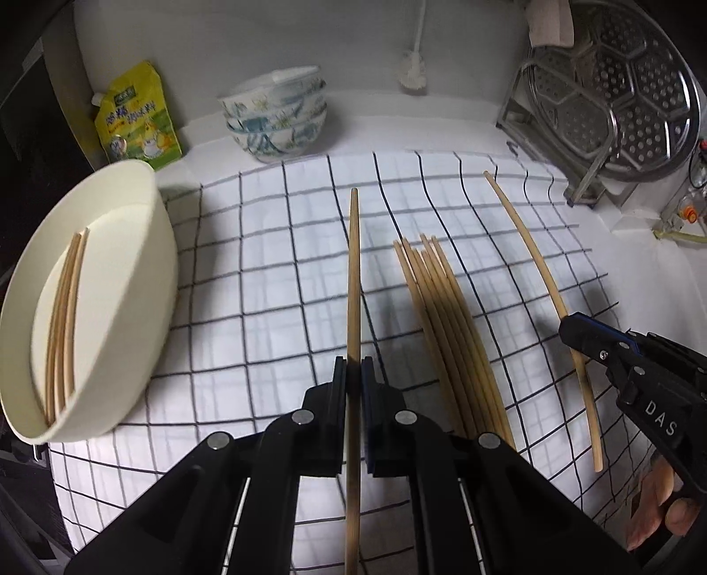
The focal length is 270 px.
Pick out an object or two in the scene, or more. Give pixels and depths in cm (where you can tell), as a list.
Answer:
- yellow-green pouch (137, 120)
- perforated steamer plate (619, 89)
- checked cloth (265, 283): 20.8 cm
- white counter (641, 266)
- cream oval bowl (146, 274): 13.5 cm

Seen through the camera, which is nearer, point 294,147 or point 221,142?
point 294,147

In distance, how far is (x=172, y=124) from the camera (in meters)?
0.275

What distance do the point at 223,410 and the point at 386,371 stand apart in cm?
11.9

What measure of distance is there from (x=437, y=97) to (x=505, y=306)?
0.354m

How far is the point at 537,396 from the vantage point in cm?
17.1

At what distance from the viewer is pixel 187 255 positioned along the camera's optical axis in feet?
0.714

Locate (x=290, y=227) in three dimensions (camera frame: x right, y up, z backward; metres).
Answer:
(-0.057, 0.062, -0.235)

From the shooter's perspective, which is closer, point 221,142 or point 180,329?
point 180,329

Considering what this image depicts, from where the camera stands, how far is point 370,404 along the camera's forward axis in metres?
0.085

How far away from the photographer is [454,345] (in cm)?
18.7

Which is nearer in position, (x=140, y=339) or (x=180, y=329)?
(x=140, y=339)

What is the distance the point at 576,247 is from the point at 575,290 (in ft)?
0.233

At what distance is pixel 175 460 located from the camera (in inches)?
5.45

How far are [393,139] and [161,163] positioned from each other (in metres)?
0.339

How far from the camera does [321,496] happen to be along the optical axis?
0.456 ft

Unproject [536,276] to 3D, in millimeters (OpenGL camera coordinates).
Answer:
(180, 19, -222)

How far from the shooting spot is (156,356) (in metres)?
0.161
